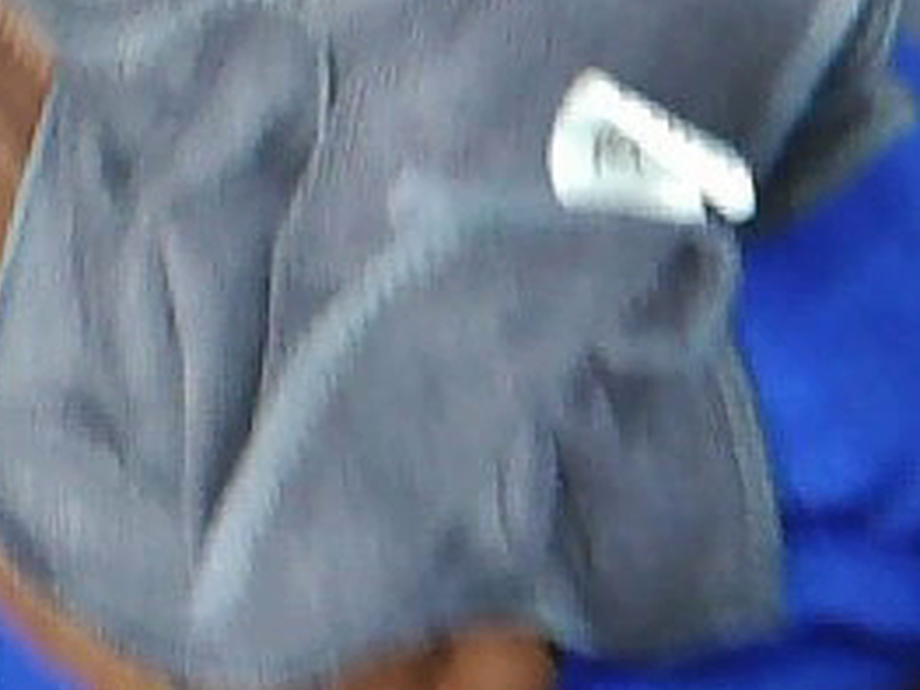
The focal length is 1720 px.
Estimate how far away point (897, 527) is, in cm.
28.6
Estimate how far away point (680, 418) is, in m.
0.289
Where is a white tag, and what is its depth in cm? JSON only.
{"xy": [620, 155], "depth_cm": 24.3}
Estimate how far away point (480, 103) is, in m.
0.282
